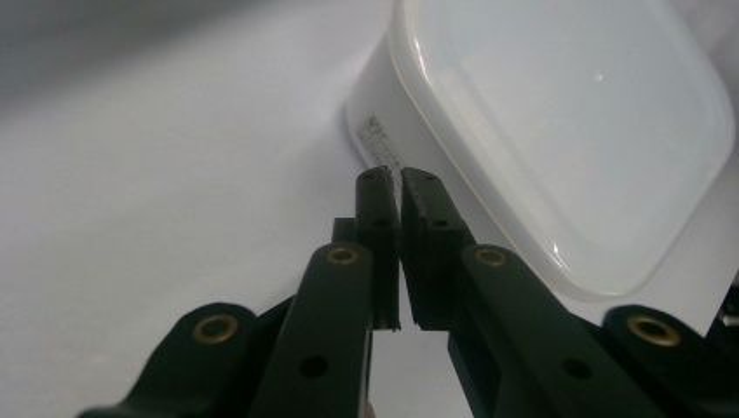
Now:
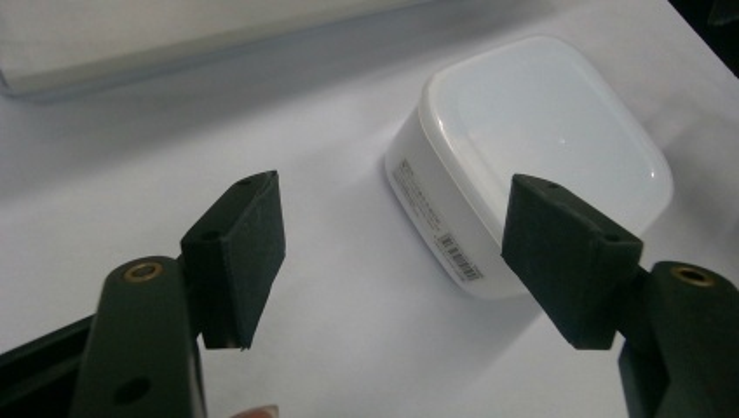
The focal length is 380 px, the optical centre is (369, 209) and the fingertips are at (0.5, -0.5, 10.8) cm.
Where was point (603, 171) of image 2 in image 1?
[648, 118]
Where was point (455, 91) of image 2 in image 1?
[445, 8]
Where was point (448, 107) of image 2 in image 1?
[433, 29]
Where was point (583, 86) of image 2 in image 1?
out of view
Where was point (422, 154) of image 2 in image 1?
[395, 105]
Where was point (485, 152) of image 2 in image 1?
[482, 90]
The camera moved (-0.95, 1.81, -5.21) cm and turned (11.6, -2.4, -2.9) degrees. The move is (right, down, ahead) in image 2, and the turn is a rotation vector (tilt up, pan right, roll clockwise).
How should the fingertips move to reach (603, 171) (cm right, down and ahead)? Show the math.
Match in image 1: (648, 118)
Lens distortion: small
Corrected for the turn = (648, 118) rotated by (-11.6, 2.4, 2.9) degrees = (669, 210)
Parallax in x = 669 - 603 = 66 px
Pixels from centre = 669 - 369 = 300 px
Depth = (focal length × move right - pixels from centre × move ahead) / parallax = (380 × (-0.95) - 300 × (-5.21)) / 66 = (-361 - (-1563)) / 66 = 1202 / 66 = 18.2 cm
Right of the camera = (x - centre x) × depth / focal length = (603 - 369) × 18.2 / 380 = 11.2 cm
Down from the camera = (y - centre y) × depth / focal length = (171 - 209) × 18.2 / 380 = -1.8 cm
From the fingertips = (right, down, depth) - fingertips = (11.2, -1.8, 18.2) - (0.5, -0.5, 10.8) = (10.7, -1.3, 7.4) cm
Between the fingers? no
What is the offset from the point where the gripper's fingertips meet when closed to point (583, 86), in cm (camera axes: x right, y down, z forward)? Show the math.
Match in image 1: out of view, so can't triangulate
Depth ≈ 20.1 cm
Right of the camera = (x - centre x) × depth / focal length = (583 - 369) × 20.1 / 380 = 11.3 cm
Down from the camera = (y - centre y) × depth / focal length = (86 - 209) × 20.1 / 380 = -6.5 cm
From the fingertips = (right, down, depth) - fingertips = (11.3, -6.5, 20.1) - (0.5, -0.5, 10.8) = (10.8, -6.0, 9.3) cm
Between the fingers? no
